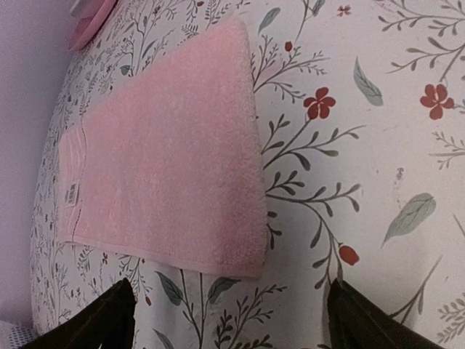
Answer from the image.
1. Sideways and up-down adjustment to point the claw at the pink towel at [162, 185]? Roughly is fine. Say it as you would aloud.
five centimetres left, zero centimetres up
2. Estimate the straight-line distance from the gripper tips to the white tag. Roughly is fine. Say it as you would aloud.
twenty-nine centimetres
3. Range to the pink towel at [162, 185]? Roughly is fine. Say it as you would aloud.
eighteen centimetres
